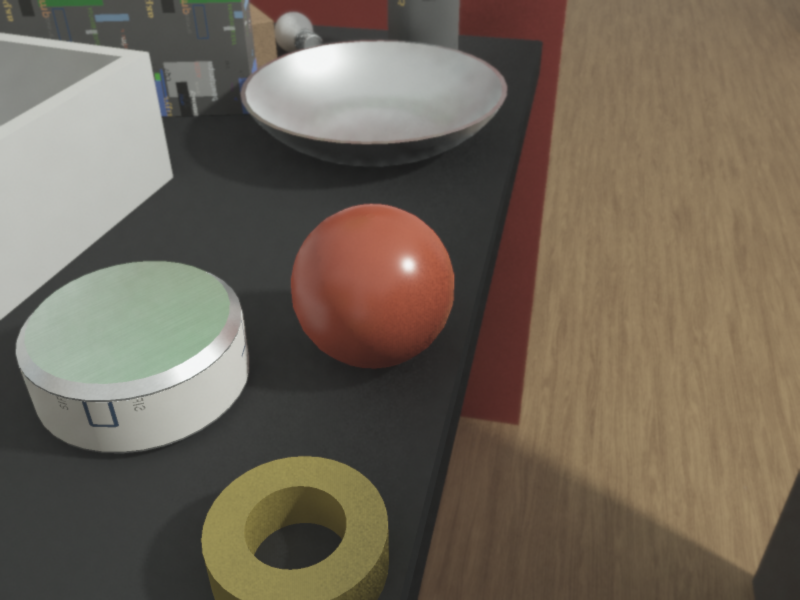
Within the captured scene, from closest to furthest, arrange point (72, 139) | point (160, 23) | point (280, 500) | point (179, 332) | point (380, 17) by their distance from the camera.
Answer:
point (280, 500)
point (179, 332)
point (72, 139)
point (160, 23)
point (380, 17)

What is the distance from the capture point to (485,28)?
0.89 metres

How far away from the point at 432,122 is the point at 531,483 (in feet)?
2.40

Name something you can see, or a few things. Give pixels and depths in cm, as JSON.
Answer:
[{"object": "bulb", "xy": [295, 33], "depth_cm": 62.0}, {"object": "bowl", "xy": [374, 100], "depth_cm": 55.6}]

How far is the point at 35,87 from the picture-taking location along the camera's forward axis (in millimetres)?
464

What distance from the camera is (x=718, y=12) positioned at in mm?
2799

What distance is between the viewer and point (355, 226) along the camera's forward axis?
1.015 ft

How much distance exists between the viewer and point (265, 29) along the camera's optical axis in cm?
60.5

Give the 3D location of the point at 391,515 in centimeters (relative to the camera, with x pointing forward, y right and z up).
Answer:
(28.2, -0.3, -7.5)

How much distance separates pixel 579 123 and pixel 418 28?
5.248ft

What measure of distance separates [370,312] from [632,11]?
9.272 feet

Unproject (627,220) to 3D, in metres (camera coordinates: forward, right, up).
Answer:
(1.702, 0.476, 0.166)

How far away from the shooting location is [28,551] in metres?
0.27

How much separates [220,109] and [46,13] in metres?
0.12

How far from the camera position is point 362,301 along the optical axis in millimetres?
301

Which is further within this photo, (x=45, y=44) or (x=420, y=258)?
(x=45, y=44)

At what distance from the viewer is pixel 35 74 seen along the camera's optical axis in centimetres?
45.9

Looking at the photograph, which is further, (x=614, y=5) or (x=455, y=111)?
(x=614, y=5)
